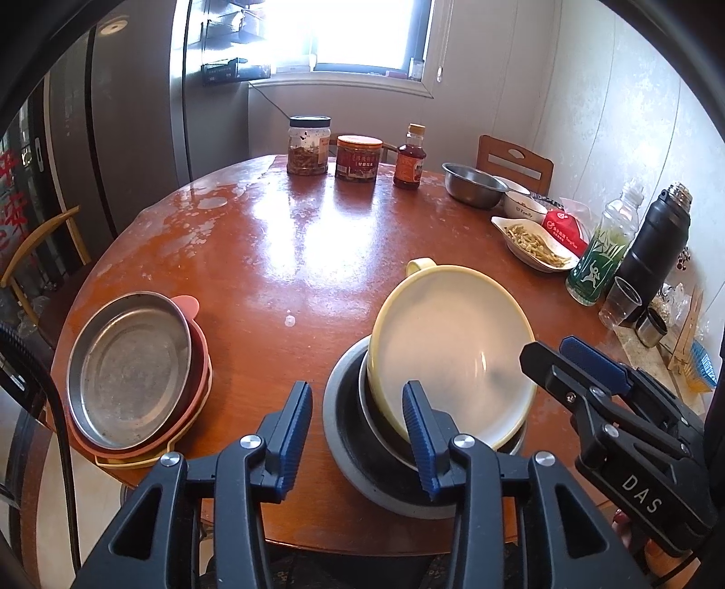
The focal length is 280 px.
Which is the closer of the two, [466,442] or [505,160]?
[466,442]

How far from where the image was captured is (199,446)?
0.171 metres

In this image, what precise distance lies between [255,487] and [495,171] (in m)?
1.393

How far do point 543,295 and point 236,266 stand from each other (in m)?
0.440

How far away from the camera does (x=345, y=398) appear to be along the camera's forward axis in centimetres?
17.3

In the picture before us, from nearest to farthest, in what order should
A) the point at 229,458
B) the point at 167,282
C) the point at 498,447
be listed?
the point at 229,458, the point at 498,447, the point at 167,282

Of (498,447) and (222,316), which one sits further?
(222,316)

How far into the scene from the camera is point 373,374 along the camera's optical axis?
13.4cm

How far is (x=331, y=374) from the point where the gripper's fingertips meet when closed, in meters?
0.059

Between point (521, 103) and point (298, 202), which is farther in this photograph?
point (521, 103)

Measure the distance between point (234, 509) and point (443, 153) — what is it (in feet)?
5.155

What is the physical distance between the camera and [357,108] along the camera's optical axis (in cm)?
110.3

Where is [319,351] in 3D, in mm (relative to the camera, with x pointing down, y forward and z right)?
(32, 249, -36)

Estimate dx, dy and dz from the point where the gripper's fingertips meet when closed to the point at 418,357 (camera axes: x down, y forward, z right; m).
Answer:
(-0.011, 0.030, 0.034)

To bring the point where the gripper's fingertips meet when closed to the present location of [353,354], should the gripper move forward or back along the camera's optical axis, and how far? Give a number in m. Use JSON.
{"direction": "forward", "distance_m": 0.069}

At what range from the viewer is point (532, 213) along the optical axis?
0.477 metres

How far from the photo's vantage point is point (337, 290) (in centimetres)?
30.9

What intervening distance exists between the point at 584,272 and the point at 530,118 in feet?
4.383

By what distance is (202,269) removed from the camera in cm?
31.0

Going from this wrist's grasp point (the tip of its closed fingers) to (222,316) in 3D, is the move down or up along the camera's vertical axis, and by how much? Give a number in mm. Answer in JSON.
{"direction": "up", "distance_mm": 35}

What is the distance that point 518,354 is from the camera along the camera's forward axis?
0.525ft

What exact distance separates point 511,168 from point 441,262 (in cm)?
114.2

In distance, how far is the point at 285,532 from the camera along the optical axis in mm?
140

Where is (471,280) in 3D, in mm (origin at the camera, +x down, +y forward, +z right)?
(-23, 166, 71)

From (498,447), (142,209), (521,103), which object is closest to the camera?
(498,447)

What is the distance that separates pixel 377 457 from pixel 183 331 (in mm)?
171

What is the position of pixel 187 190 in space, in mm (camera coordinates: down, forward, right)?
(-287, 494, -391)
